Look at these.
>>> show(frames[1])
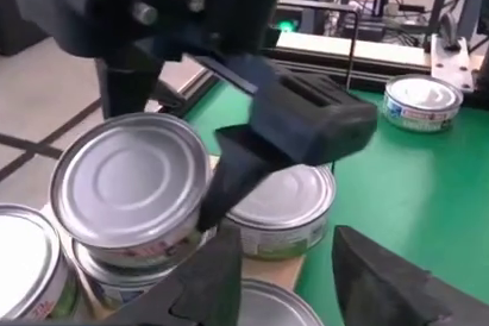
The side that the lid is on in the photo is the left.
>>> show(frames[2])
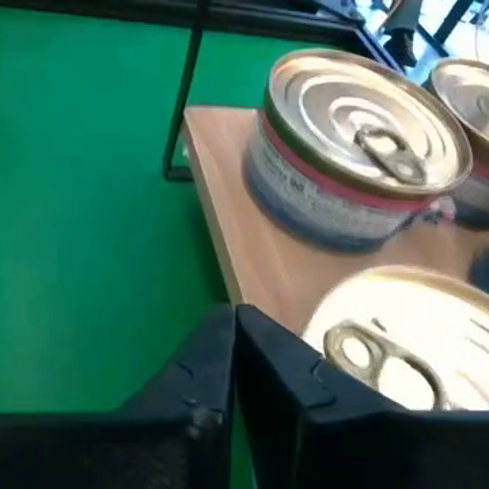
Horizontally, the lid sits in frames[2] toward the right.
